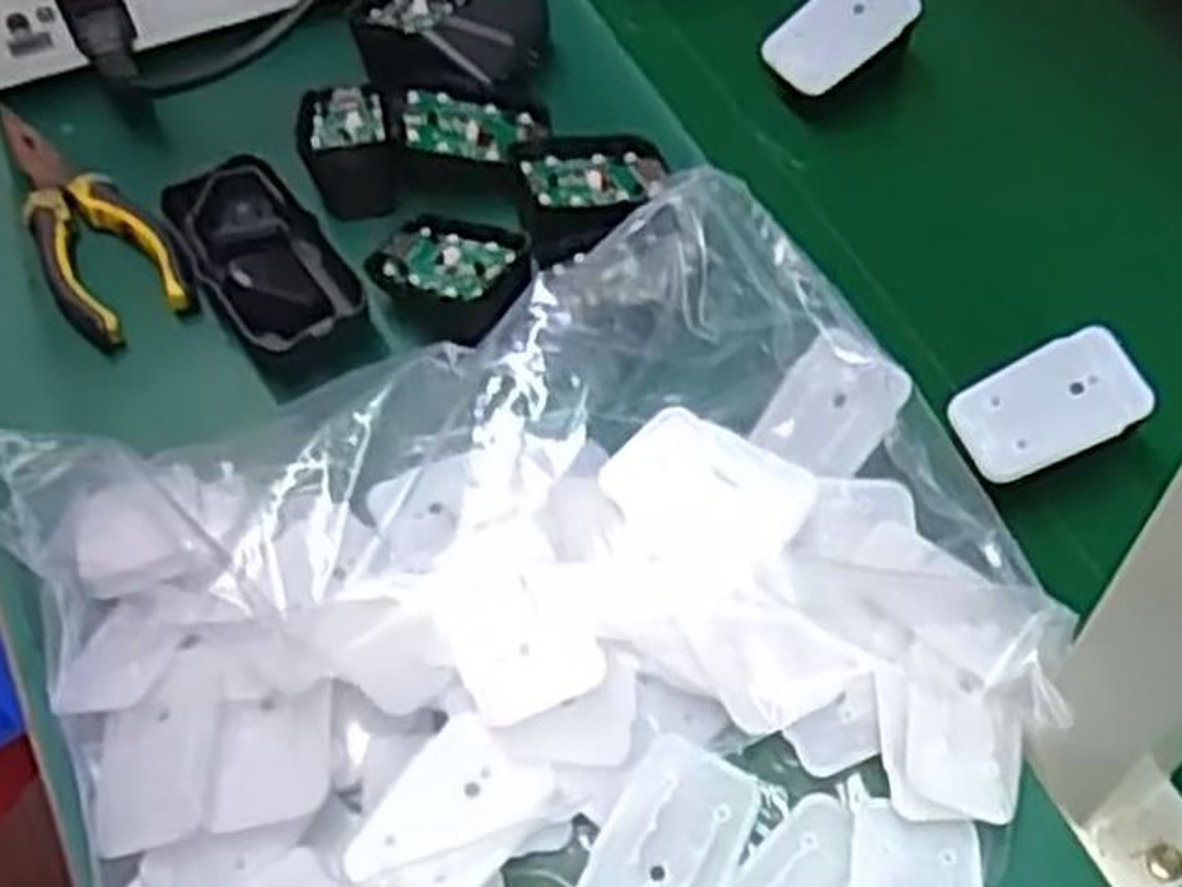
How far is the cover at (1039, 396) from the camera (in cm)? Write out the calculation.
Edge pixels: (967, 454), (1134, 362)
Real span ≈ 7.2 cm
Apparent span = sqrt((1134 - 967)^2 + (454 - 362)^2) = 191 px
Focal length ≈ 1310 px
Distance from the camera = focal length * real span / apparent span = 1310 * 7.2 / 191 = 49.4 cm
